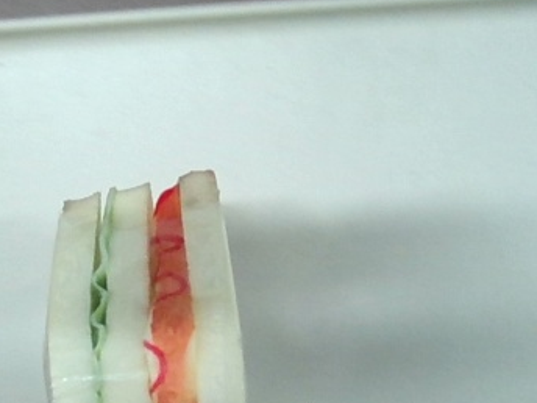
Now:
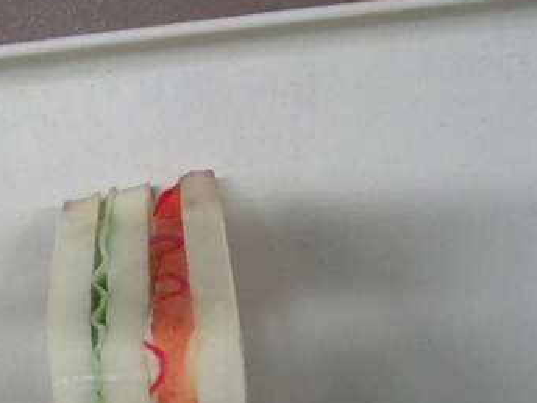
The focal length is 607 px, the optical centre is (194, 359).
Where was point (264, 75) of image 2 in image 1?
[400, 40]
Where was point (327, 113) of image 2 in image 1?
[443, 71]
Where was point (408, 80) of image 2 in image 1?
[507, 49]
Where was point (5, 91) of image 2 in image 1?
[206, 40]
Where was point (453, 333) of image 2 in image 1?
[520, 250]
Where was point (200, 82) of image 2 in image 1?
[352, 42]
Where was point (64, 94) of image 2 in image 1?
[250, 45]
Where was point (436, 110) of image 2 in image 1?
[525, 73]
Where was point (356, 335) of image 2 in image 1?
[446, 247]
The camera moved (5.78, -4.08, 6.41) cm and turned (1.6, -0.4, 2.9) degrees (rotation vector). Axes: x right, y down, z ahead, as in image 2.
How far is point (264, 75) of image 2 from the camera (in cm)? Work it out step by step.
Match in image 1: (400, 40)
Lens distortion: small
Corrected for the turn = (400, 40) rotated by (-1.6, 0.4, -2.9) degrees = (386, 51)
Shift in x = 386 − 264 = 122 px
Pixels from centre = 386 − 194 = 192 px
Depth = (focal length × move right − pixels from centre × move ahead) ÷ shift = (607 × 5.78 − 192 × 6.41) ÷ 122 = (3508.46 − 1230.72) ÷ 122 = 2277.74 ÷ 122 = 18.7 cm
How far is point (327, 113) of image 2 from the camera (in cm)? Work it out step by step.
Match in image 1: (443, 71)
Lens distortion: small
Corrected for the turn = (443, 71) rotated by (-1.6, 0.4, -2.9) degrees = (430, 79)
Shift in x = 430 − 327 = 103 px
Pixels from centre = 430 − 194 = 236 px
Depth = (focal length × move right − pixels from centre × move ahead) ÷ shift = (607 × 5.78 − 236 × 6.41) ÷ 103 = (3508.46 − 1512.76) ÷ 103 = 1995.7 ÷ 103 = 19.4 cm
